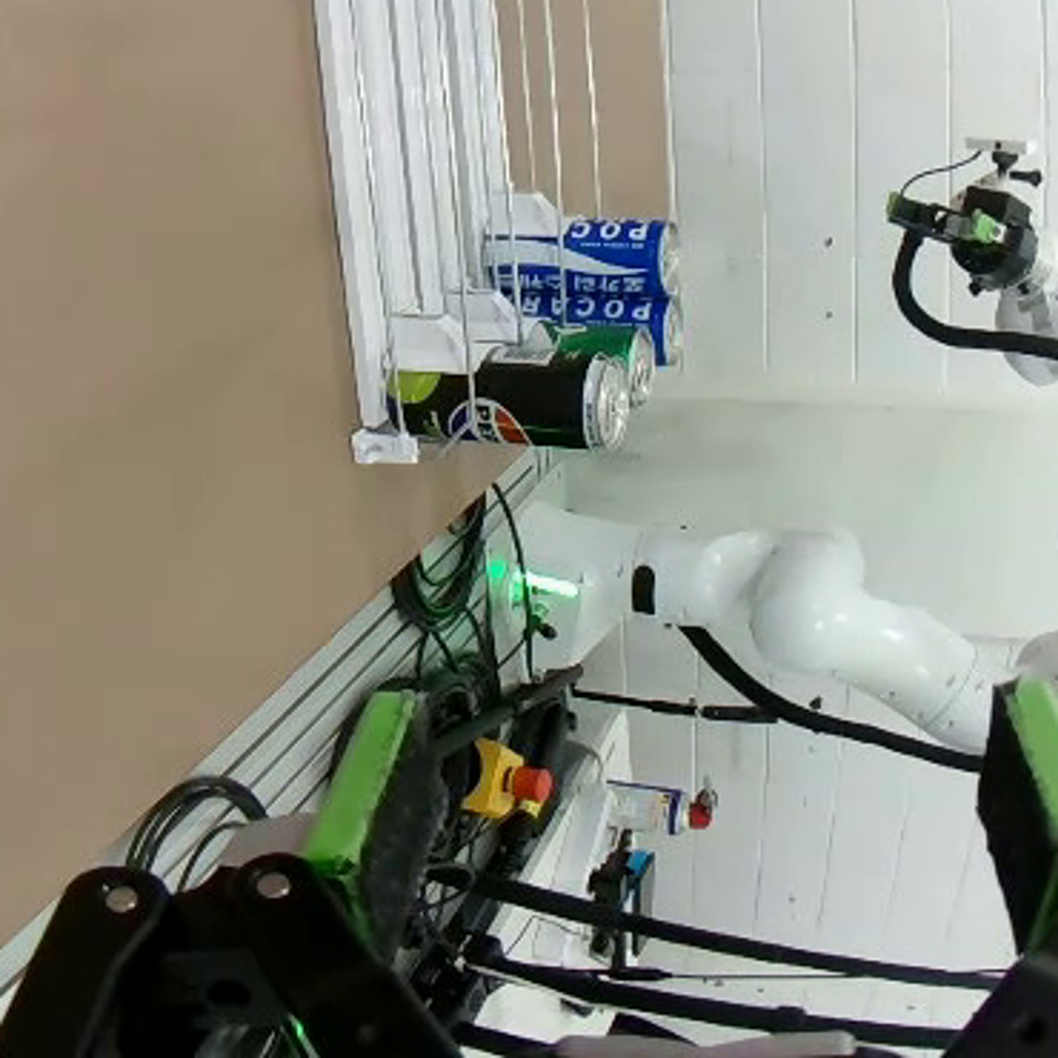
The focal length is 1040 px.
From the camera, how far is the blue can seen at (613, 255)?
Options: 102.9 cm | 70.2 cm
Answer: 70.2 cm
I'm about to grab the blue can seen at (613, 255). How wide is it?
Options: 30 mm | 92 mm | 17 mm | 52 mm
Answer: 52 mm
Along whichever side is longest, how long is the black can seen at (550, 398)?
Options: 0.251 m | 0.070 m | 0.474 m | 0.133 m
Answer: 0.133 m
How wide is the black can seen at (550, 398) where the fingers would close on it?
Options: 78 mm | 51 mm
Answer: 51 mm
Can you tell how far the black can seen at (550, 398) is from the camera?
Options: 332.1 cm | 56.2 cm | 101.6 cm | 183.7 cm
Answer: 56.2 cm
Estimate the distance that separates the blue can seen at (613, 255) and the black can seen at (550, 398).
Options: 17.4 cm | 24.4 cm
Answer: 17.4 cm
